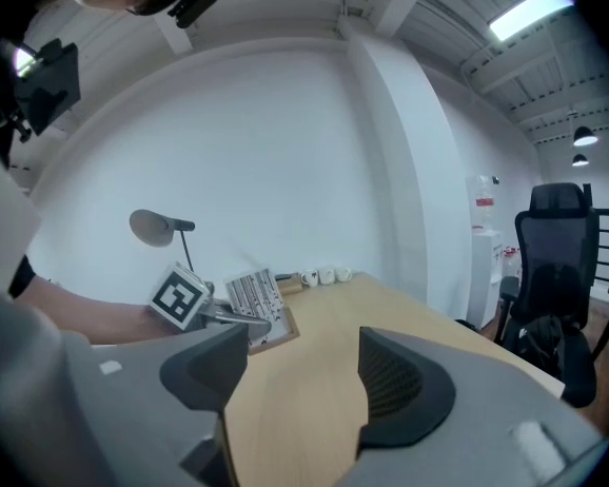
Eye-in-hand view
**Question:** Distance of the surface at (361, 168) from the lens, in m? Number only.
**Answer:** 0.938

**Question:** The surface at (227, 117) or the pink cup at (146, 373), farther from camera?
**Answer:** No pink cup in this image.

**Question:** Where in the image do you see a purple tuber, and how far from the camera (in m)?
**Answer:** Not in view.

